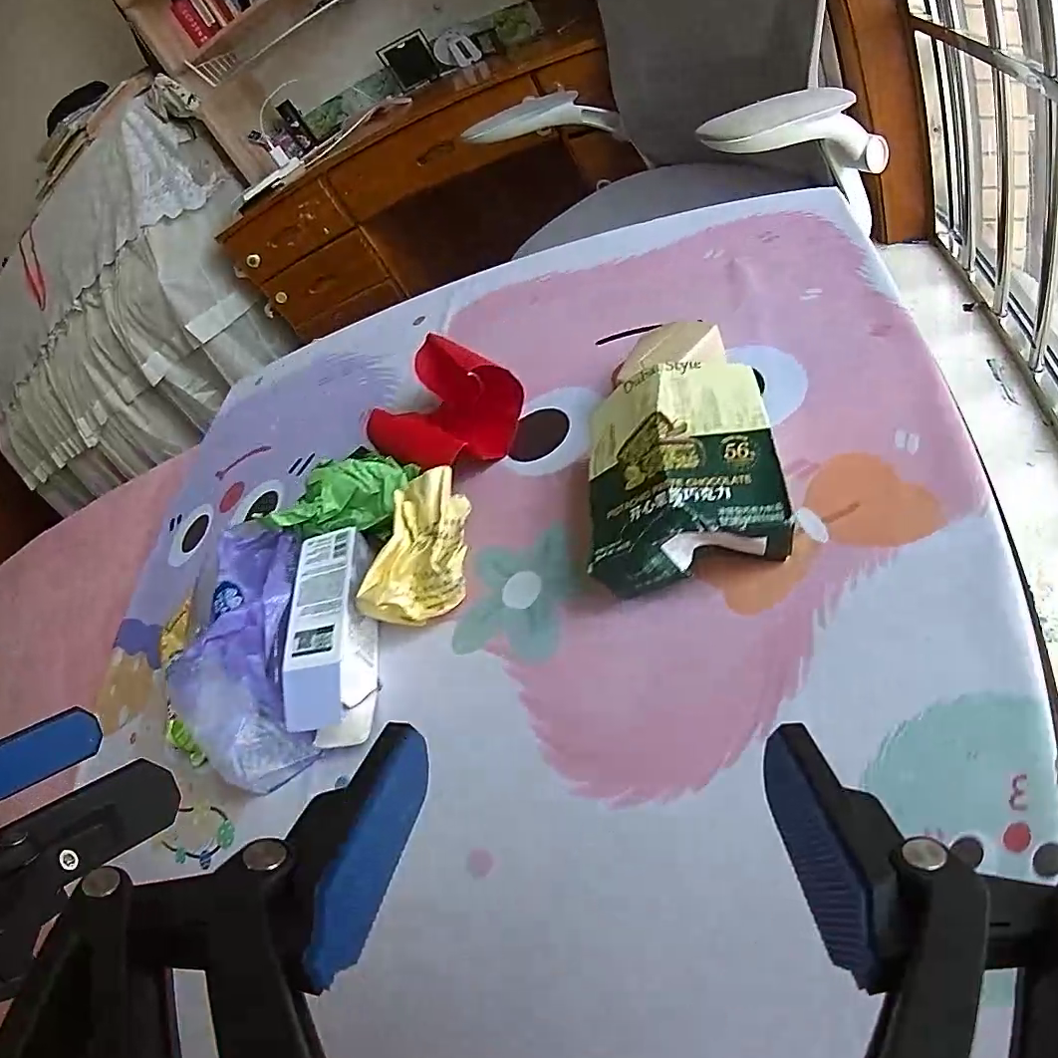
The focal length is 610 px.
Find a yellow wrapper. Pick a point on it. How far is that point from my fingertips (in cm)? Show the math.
Where the fingertips would meet: pixel (604, 738), depth ≈ 12.9 cm
Yellow wrapper: pixel (417, 560), depth ≈ 29.5 cm
Forward = object depth − fingertip depth = 29.5 − 12.9 = 16.6 cm
Right of the fingertips ≈ -9.1 cm
Down from the fingertips ≈ -4.1 cm
Straight-line distance = √(forward² + right² + down²) = √(16.6² + (-9.1)² + (-4.1)²) = 19.4 cm
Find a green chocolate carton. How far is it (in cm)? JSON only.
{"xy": [685, 484], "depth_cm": 25.1}
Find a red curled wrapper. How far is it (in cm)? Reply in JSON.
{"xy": [453, 408], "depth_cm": 36.3}
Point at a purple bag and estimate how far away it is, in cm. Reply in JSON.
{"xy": [234, 676], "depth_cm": 27.2}
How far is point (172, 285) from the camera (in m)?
1.145
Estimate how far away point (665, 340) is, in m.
0.326
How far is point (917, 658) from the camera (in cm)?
21.6
